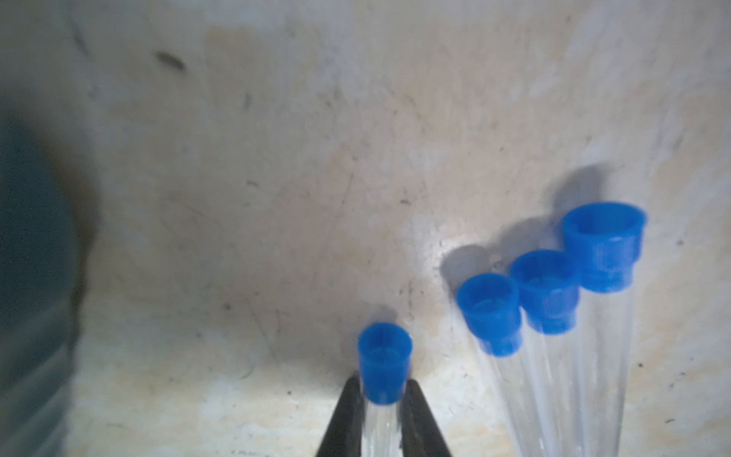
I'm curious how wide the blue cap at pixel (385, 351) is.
1.5 centimetres
